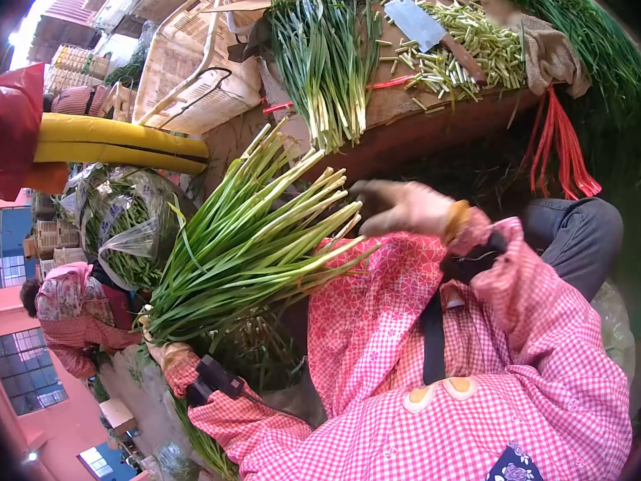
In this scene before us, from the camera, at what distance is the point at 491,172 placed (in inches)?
20.88

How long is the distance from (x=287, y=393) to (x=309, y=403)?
6.0cm

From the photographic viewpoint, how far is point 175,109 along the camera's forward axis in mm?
660

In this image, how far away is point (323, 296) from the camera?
34.0 centimetres

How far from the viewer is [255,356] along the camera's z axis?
0.435 metres

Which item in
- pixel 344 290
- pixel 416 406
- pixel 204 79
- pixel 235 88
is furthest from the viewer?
pixel 235 88

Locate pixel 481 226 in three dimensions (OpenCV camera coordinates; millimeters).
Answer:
(174, -15, 225)

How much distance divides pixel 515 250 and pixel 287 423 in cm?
37.6

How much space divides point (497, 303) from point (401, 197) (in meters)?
0.165

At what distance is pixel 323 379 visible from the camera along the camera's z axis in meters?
0.334

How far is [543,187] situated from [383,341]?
0.502 m

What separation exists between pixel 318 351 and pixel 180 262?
0.240m

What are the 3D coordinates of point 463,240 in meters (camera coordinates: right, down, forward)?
(0.156, 0.000, 0.238)

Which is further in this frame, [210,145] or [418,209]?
[210,145]

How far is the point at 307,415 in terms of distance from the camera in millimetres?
402

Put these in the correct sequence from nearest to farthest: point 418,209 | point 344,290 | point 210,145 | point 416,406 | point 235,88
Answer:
point 416,406, point 418,209, point 344,290, point 235,88, point 210,145

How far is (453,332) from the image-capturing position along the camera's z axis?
0.276 meters

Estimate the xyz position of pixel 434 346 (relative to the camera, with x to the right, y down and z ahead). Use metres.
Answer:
(0.147, 0.137, 0.272)

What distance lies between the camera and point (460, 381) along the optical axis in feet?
0.609

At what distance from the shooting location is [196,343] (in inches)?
14.19

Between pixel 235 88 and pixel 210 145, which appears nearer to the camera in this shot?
pixel 235 88

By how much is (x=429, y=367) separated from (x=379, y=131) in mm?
409

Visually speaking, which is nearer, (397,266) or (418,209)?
(418,209)
